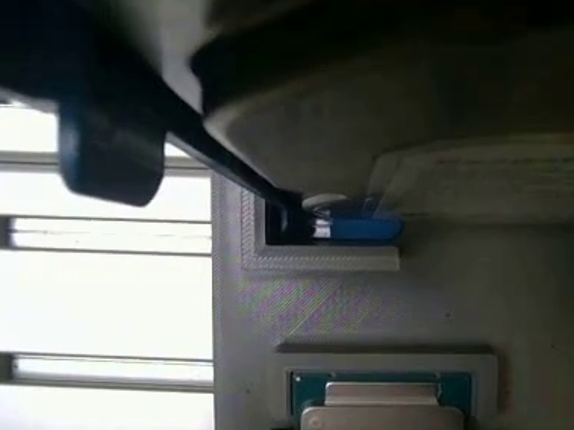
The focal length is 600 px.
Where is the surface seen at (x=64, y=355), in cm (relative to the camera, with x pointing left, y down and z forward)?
(6.5, 4.1, 17.5)

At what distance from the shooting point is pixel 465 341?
6.08 inches

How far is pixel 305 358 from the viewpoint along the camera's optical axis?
0.495 ft

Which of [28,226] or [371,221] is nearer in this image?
[371,221]

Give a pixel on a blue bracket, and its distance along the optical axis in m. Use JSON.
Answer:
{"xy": [356, 227], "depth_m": 0.151}

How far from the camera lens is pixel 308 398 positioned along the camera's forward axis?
15.0 cm

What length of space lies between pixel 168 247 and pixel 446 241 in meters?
0.077

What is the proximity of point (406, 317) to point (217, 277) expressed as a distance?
0.171 ft

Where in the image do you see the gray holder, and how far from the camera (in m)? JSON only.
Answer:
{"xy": [486, 382], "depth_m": 0.146}

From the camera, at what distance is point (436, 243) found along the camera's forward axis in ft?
0.512

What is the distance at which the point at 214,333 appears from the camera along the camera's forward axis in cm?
16.3

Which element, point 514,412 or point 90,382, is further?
point 90,382

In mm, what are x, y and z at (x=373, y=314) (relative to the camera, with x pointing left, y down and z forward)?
(-23, 27, 157)

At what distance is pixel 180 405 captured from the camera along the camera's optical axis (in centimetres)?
16.9

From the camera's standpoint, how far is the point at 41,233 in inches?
6.94

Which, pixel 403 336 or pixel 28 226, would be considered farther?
pixel 28 226

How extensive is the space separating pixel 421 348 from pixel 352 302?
0.074 feet

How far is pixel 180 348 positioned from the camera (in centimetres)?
17.0

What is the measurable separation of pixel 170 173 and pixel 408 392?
0.088 m
